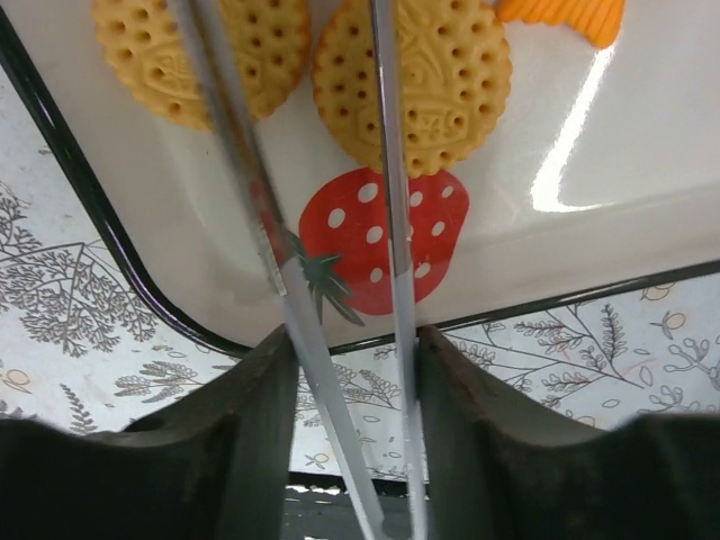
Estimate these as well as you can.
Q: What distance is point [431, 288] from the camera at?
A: Maybe 16cm.
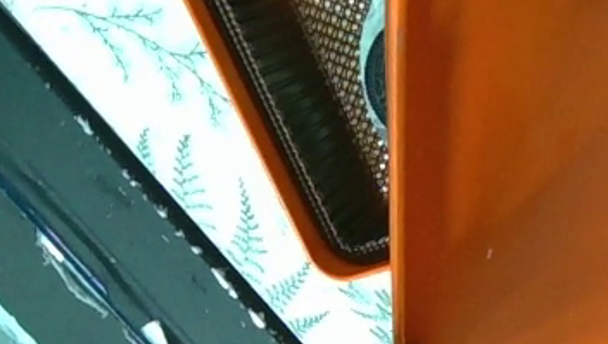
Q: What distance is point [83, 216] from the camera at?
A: Maybe 36cm.
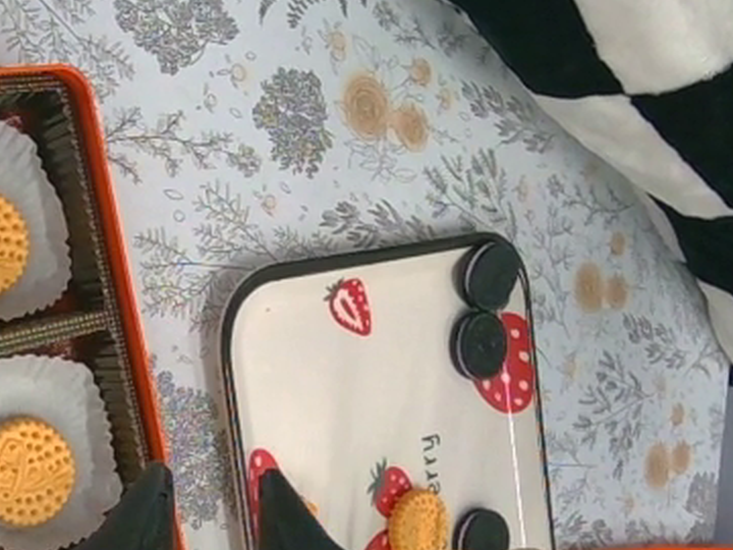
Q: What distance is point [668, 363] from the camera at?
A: Maybe 80cm.
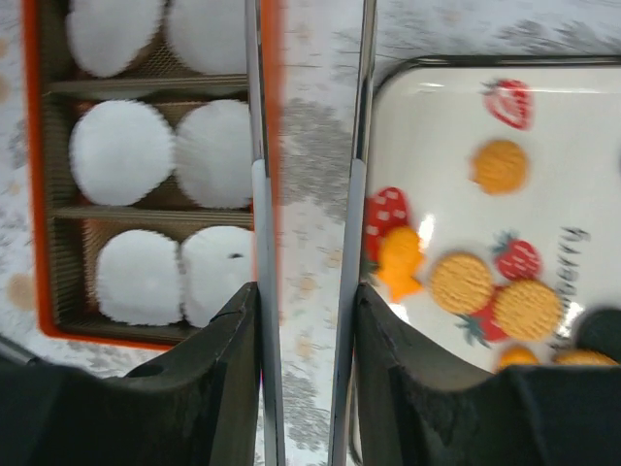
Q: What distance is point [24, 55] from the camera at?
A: Maybe 34cm.
